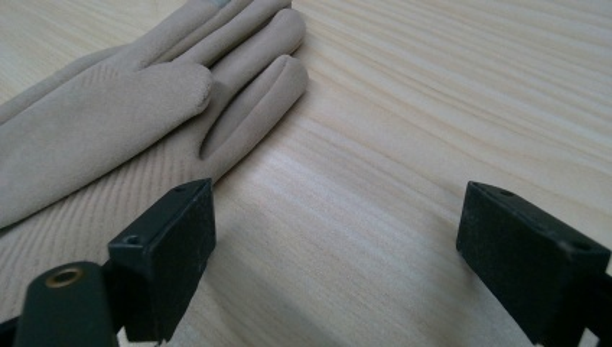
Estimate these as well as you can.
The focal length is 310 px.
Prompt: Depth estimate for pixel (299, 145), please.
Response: About 12.3 cm from the camera.

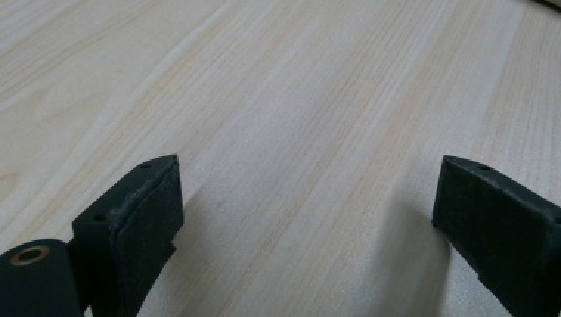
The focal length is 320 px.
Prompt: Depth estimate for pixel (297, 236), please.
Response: About 10.2 cm from the camera.

